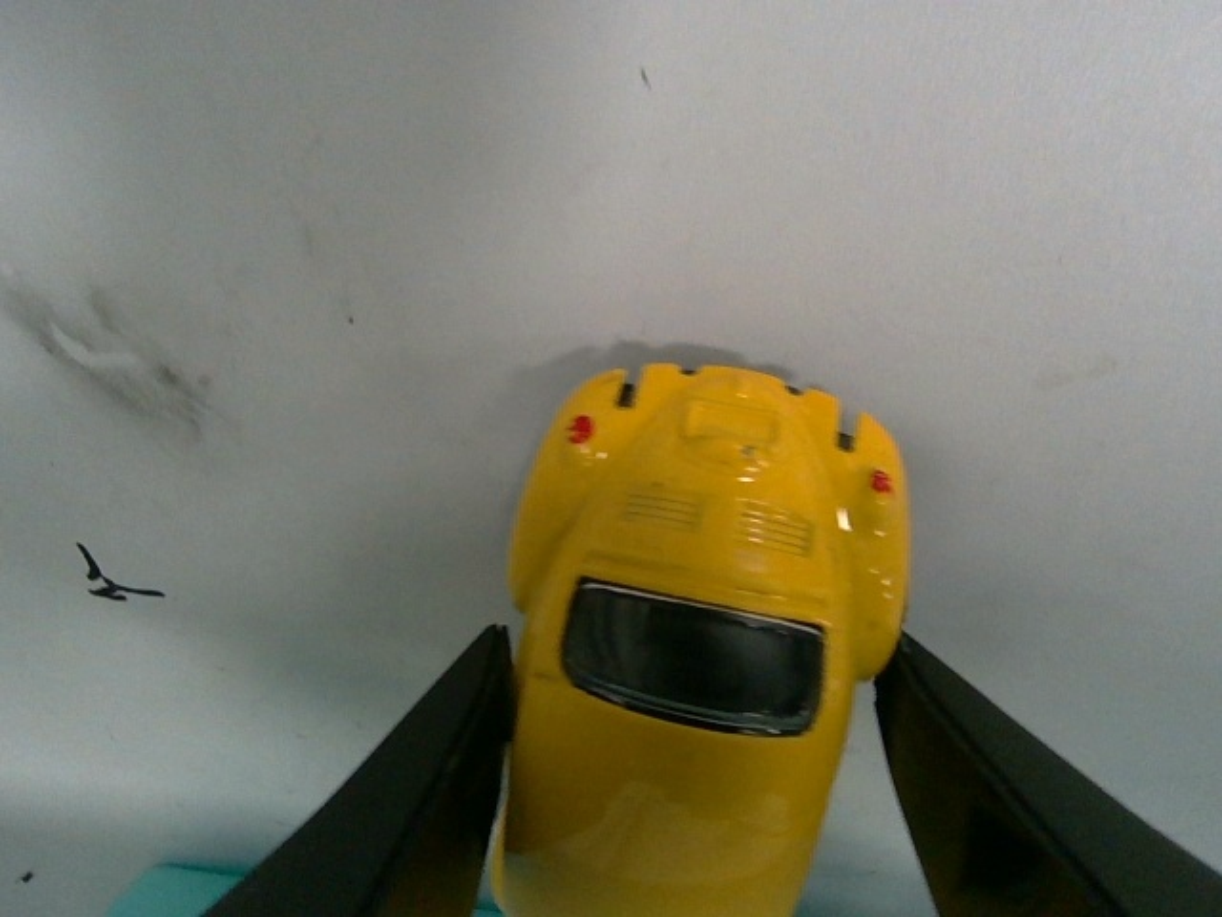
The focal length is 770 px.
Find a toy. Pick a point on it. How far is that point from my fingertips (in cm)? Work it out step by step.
Where the fingertips would meet: pixel (677, 630), depth ≈ 10.2 cm
Toy: pixel (711, 549), depth ≈ 7.7 cm
Ahead = object depth - fingertip depth = 7.7 - 10.2 = -2.5 cm
Right of the fingertips ≈ 0.1 cm
Down from the fingertips ≈ -1.3 cm
Total distance = √(ahead² + right² + down²) = √((-2.5)² + 0.1² + (-1.3)²) = 2.8 cm
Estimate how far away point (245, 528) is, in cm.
12.1
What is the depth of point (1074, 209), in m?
0.081
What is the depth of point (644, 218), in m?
0.088
